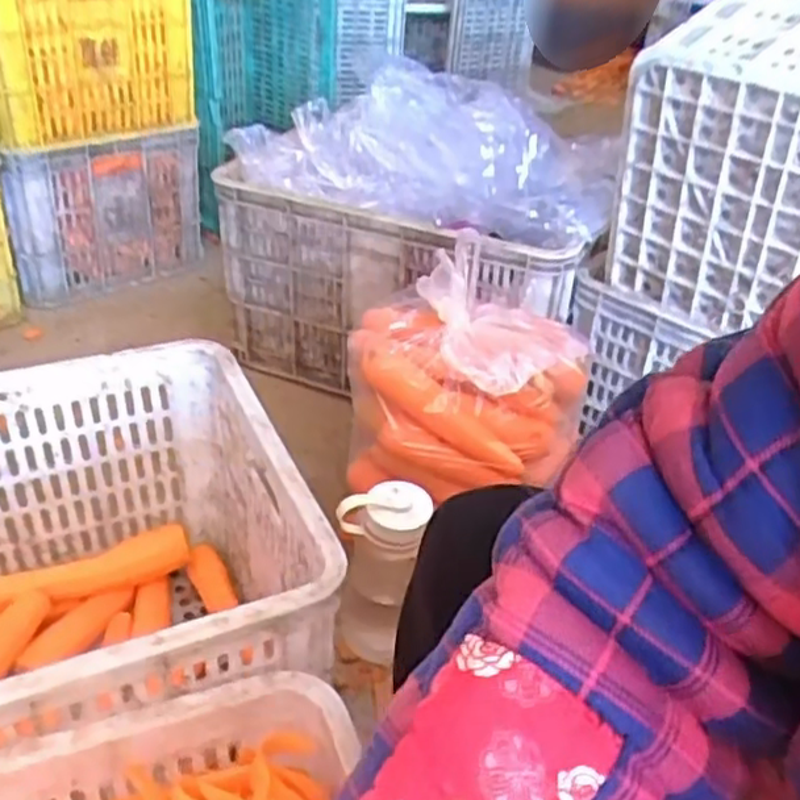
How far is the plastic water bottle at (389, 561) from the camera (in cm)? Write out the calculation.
Edge pixels: (405, 481), (357, 657)
Actual size ≈ 18.6 cm
Apparent size = sqrt((405 - 357)^2 + (657 - 481)^2) = 182 px
Focal length ≈ 820 px
Depth = focal length * actual size / apparent size = 820 * 18.6 / 182 = 83.8 cm
